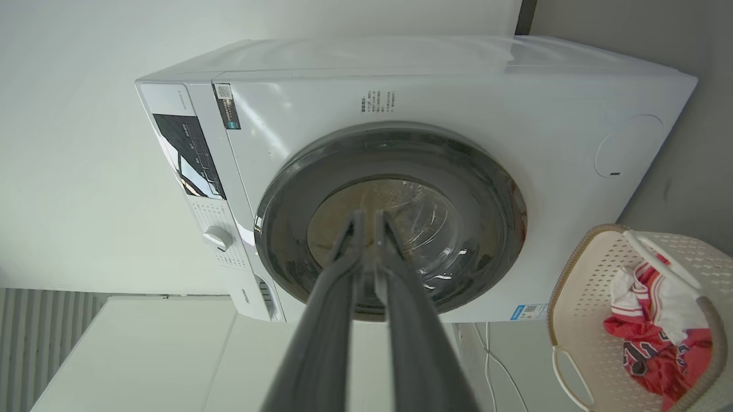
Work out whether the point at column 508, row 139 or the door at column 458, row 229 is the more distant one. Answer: the door at column 458, row 229
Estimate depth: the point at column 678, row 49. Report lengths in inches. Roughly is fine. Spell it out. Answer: seventeen inches
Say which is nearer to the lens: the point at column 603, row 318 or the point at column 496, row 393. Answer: the point at column 603, row 318
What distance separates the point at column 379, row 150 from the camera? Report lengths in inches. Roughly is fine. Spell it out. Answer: sixteen inches
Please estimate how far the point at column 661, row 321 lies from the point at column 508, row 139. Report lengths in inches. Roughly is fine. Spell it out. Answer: fifteen inches
